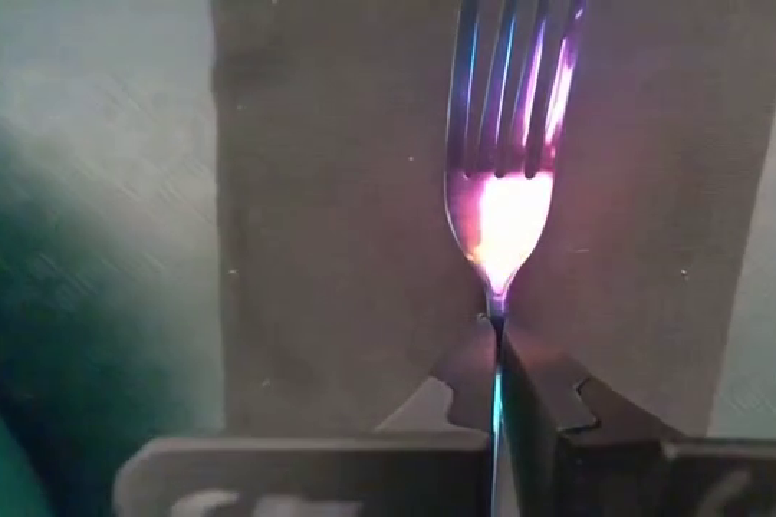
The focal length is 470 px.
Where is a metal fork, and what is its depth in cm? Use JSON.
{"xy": [497, 177], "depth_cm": 10.1}
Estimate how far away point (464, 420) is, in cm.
6.1
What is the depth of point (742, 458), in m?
0.03
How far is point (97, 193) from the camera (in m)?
0.10
